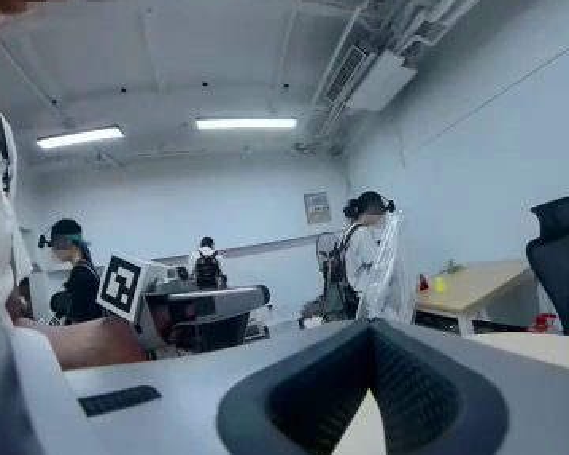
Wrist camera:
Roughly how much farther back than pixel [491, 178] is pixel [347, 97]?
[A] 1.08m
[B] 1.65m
A
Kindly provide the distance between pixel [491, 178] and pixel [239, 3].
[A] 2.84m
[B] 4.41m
A
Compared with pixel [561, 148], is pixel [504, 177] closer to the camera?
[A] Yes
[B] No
B
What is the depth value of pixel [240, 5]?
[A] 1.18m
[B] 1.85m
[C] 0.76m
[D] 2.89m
B
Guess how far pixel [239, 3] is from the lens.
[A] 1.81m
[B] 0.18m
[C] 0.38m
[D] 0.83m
A
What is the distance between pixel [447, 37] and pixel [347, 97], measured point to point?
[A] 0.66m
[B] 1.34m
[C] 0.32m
B
